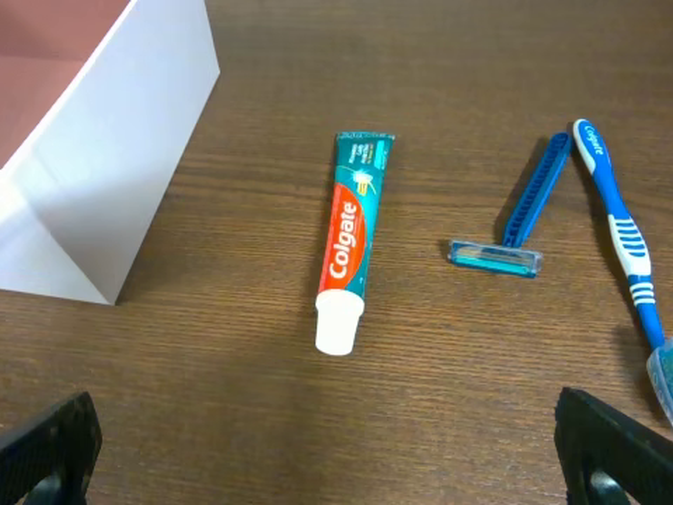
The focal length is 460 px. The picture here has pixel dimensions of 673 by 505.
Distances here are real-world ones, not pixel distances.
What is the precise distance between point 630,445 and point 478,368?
0.130 meters

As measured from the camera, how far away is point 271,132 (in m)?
0.288

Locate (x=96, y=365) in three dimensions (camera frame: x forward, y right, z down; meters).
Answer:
(0.200, -0.109, 0.051)

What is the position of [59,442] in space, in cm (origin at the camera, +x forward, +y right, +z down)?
(7.9, -5.0, 3.4)

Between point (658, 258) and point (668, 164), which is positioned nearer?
point (658, 258)

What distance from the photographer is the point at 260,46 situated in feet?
1.125

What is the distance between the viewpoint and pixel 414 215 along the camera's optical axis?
0.821 ft

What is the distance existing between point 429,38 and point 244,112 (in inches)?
6.20

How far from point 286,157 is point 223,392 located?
0.144 metres

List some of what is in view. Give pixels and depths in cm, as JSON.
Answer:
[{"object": "blue razor", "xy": [519, 211], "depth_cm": 24.6}, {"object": "blue toothbrush", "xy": [642, 281], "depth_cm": 21.9}, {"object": "toothpaste tube", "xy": [349, 240], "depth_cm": 21.7}]

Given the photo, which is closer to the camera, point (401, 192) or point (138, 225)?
point (138, 225)

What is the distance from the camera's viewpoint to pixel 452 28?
14.06 inches

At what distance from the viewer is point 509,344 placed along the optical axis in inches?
8.22

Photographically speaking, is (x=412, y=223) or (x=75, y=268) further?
(x=412, y=223)

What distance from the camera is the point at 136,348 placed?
0.205 metres

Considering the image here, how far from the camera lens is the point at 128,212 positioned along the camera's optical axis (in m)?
0.216

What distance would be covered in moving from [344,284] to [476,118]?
0.161m

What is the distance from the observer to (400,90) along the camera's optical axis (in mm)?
312
